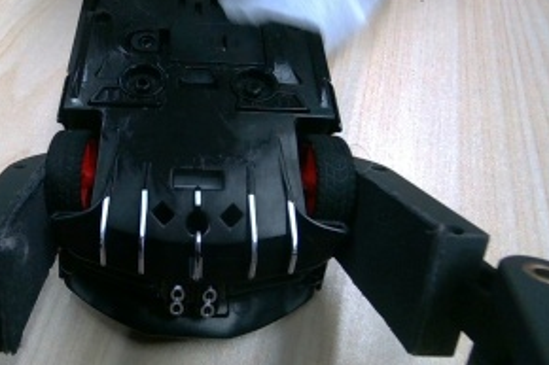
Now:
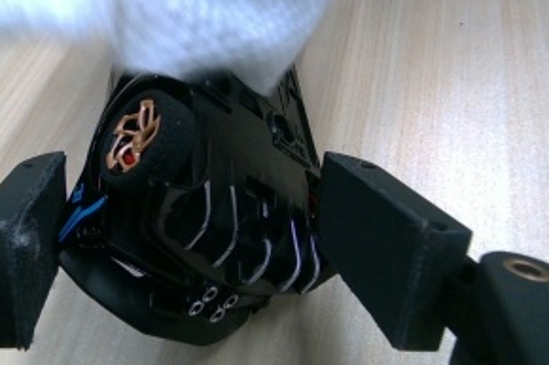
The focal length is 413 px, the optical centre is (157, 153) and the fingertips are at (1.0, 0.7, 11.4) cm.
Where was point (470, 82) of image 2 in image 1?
[427, 56]
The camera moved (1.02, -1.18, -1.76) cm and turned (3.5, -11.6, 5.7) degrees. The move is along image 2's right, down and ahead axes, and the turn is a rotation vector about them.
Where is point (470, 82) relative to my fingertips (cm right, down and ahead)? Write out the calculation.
In image 1: (427, 56)
Lens distortion: small
Without the rotation = (427, 56) rotated by (-3.5, 11.6, -5.7) degrees = (548, 33)
Parallax in x = 548 − 470 = 78 px
Pixels from centre = 548 − 157 = 391 px
Depth = (focal length × move right − pixels from centre × move ahead) ÷ parallax = (413 × 1.02 − 391 × (-1.76)) ÷ 78 = (421.26 − (-688.16)) ÷ 78 = 1109.42 ÷ 78 = 14.2 cm
Right of the camera ≈ 10.9 cm
Down from the camera ≈ -2.5 cm
Offset = (right, down, depth) − fingertips = (10.9, -2.5, 14.2) − (1.0, 0.7, 11.4) = (9.9, -3.2, 2.8) cm
Between the fingers? no
